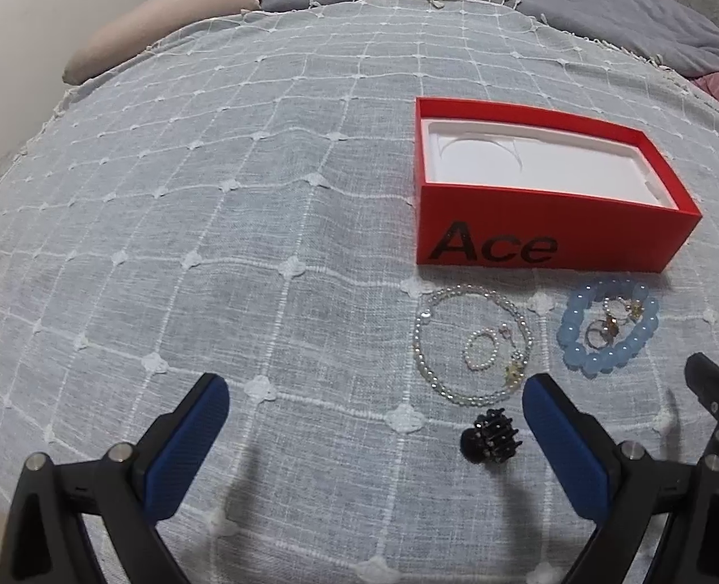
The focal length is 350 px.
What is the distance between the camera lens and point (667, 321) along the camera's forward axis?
0.153 meters

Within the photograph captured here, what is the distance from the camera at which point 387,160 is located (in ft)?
0.803

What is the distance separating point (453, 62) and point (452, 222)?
323 millimetres

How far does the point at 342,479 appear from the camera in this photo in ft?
0.437

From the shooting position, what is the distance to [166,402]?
0.517 feet

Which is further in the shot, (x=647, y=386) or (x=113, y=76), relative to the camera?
(x=113, y=76)

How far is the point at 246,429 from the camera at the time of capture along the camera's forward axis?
0.485 ft

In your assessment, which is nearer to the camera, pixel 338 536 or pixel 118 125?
pixel 338 536

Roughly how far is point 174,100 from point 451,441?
482 millimetres

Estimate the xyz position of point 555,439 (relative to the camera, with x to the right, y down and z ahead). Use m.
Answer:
(0.056, 0.043, 0.083)

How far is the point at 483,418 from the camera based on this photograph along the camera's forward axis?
0.130m

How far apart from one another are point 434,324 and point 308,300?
2.62 inches

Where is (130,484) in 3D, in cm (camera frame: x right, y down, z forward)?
(-5.3, 4.5, 5.8)

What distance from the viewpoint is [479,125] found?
0.196 meters

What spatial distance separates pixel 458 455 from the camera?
13.5 cm

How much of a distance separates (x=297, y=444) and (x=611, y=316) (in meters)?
0.180

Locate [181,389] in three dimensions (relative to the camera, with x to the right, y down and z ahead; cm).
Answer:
(-9.3, 5.1, 16.2)

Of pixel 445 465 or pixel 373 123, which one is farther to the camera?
pixel 373 123

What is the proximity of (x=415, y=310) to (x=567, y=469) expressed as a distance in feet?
0.366

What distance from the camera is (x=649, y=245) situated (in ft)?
0.503

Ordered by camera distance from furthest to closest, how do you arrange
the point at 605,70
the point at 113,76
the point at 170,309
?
the point at 113,76, the point at 605,70, the point at 170,309

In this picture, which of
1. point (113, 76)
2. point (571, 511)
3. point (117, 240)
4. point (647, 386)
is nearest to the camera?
point (571, 511)

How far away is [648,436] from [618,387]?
34 mm
